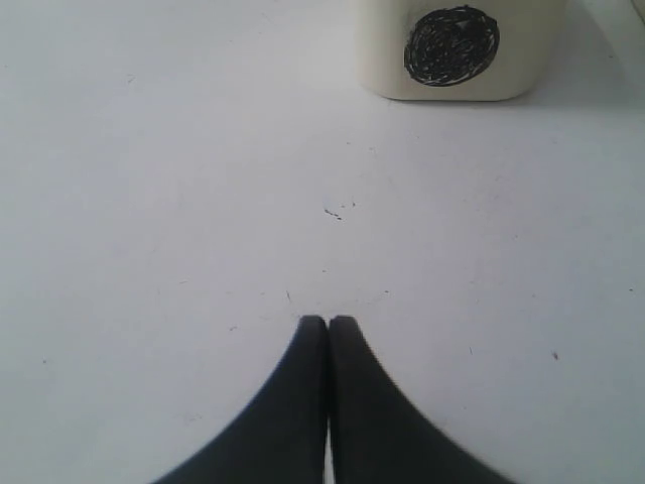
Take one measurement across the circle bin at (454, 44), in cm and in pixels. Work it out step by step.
Physical size: about 14.3 cm
Edges: (357, 50), (550, 50)
Size in the image = 550 - 357 = 193 px
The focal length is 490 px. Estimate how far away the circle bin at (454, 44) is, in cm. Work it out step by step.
Distance = focal length * physical size / size in the image = 490 * 14.3 / 193 = 36.3 cm
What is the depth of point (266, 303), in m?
0.27
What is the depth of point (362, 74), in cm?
40.9
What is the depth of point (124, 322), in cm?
26.6
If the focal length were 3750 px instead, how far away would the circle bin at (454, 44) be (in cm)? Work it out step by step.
Distance = focal length * physical size / size in the image = 3750 * 14.3 / 193 = 277.8 cm
